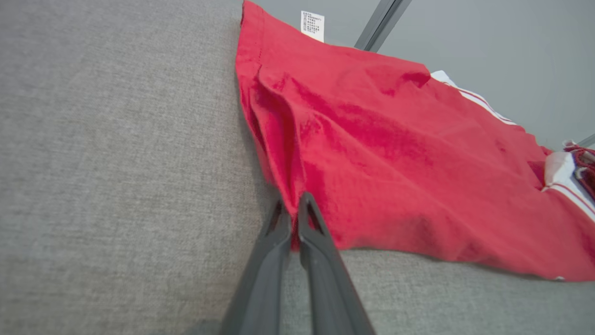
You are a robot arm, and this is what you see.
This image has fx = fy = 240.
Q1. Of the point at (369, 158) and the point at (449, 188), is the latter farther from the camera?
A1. Yes.

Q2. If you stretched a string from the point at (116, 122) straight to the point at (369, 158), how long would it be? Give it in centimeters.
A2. 12.6

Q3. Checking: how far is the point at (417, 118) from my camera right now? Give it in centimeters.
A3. 20.3

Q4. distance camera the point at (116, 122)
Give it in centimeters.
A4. 11.1

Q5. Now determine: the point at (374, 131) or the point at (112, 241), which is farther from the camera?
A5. point at (374, 131)

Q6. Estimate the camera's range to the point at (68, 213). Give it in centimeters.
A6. 8.5

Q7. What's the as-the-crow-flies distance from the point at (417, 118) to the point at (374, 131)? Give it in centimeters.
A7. 7.7

